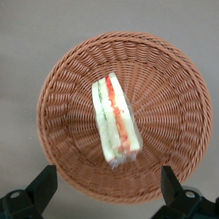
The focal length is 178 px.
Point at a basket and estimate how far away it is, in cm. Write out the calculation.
Location: (177, 82)
Opposite edges: (51, 163), (198, 70)
Size in pixels = sqrt((198 - 51)^2 + (163 - 70)^2) = 174 px
Physical size ≈ 28.9 cm
Distance = focal length * physical size / size in pixels = 178 * 28.9 / 174 = 29.6 cm
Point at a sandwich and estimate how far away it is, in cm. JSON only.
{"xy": [114, 118], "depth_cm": 24.5}
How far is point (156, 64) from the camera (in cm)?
31.3
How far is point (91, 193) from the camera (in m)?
0.31
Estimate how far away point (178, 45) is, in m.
0.33
